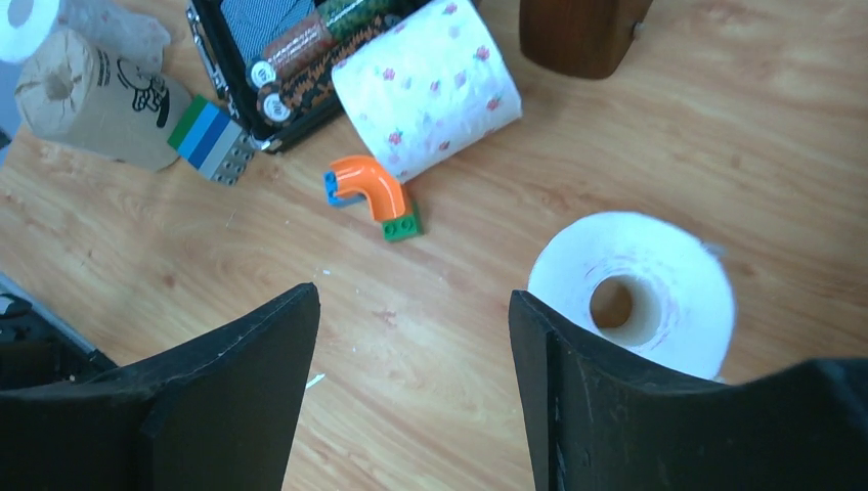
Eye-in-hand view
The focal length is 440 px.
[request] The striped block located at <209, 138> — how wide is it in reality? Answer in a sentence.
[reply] It's about 87 millimetres across.
